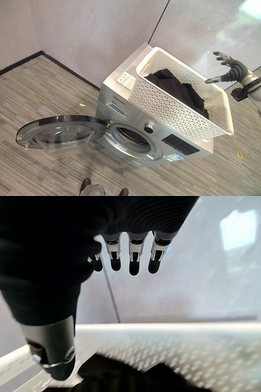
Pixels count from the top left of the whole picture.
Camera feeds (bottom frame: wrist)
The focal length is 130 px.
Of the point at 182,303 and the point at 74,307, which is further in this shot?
the point at 182,303

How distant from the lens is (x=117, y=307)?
0.626 m

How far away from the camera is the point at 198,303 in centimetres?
45.7

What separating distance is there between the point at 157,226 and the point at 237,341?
243mm

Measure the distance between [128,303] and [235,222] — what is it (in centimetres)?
43.4

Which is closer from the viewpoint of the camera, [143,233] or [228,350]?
[143,233]

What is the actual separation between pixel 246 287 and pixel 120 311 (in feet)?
1.527

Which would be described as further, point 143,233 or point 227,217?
point 227,217

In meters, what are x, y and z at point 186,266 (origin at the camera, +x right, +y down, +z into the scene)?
(0.214, -0.115, 0.444)

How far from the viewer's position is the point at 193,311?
0.469 meters

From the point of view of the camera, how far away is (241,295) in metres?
0.391

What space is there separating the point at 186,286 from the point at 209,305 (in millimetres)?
99

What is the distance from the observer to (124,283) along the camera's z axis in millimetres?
577

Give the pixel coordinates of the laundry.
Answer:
[122,375]

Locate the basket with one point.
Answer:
[179, 347]

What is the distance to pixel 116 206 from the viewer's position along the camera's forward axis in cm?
5.2

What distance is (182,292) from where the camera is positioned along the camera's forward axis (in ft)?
1.558

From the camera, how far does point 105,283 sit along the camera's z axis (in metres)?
0.617

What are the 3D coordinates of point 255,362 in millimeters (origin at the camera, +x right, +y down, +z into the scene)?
(188, 91, 181)
